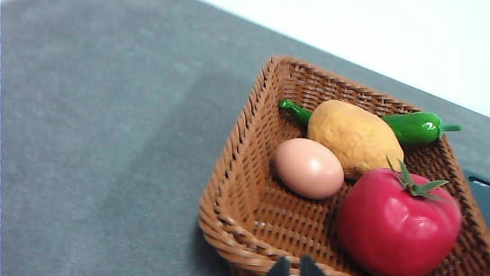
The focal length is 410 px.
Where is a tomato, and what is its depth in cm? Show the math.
Location: (399, 233)
Edges: (341, 204), (454, 244)
Size in pixels = √((454 - 341)² + (244 - 204)²) = 120 px
Real size ≈ 7.6 cm
Distance from the camera = focal length × real size / size in pixels = 410 × 7.6 / 120 = 26.0 cm
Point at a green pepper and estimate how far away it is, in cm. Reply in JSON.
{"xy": [412, 128], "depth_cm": 39.9}
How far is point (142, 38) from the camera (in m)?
0.474
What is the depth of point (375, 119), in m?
0.359
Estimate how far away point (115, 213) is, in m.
0.261
